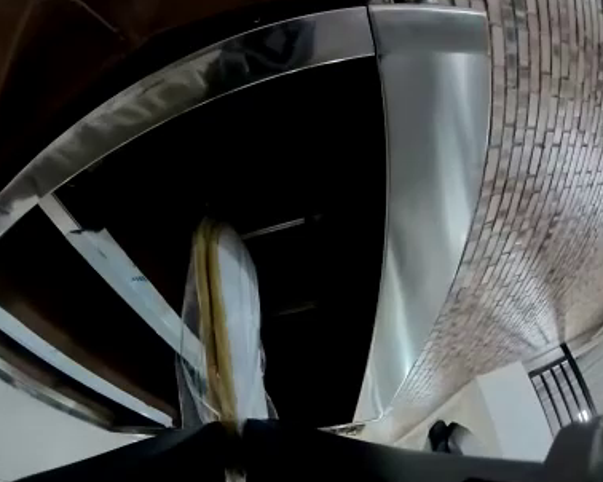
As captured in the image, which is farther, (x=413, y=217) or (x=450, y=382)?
(x=450, y=382)

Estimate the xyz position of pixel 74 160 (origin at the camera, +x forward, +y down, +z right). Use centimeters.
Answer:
(10.5, -5.8, -13.0)

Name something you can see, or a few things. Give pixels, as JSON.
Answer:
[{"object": "slipper", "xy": [220, 316]}]

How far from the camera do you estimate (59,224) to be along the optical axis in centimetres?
13.4

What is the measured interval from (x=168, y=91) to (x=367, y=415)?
0.676 m

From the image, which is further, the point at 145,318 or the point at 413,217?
the point at 145,318

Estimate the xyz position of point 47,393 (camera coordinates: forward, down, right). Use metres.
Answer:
(0.333, 0.395, -0.688)

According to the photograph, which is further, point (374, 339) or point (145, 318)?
point (374, 339)

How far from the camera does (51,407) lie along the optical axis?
0.338 meters

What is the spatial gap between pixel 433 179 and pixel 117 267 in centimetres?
26.3

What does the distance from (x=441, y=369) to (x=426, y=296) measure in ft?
6.456

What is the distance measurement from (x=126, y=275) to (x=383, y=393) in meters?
0.477

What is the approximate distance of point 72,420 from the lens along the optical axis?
0.387 metres

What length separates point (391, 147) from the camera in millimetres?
149

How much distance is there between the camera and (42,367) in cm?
34.6

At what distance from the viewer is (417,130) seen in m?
0.145

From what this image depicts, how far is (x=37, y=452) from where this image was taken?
0.776 feet

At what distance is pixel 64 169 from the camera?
0.106 meters
